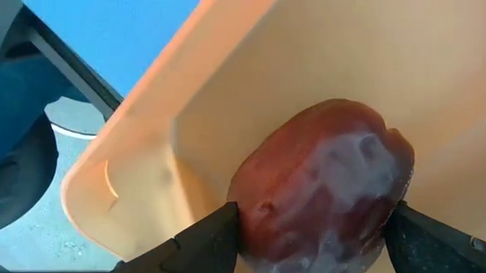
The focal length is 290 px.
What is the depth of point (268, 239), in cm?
9.5
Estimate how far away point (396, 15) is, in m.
0.13
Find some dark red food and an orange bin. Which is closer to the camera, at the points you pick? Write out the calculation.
Dark red food: at (321, 192), depth ≈ 9.2 cm
Orange bin: at (217, 81), depth ≈ 14.3 cm
Comparison: 9.2 < 14.3
Closer to the camera: dark red food
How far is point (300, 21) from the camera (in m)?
0.14
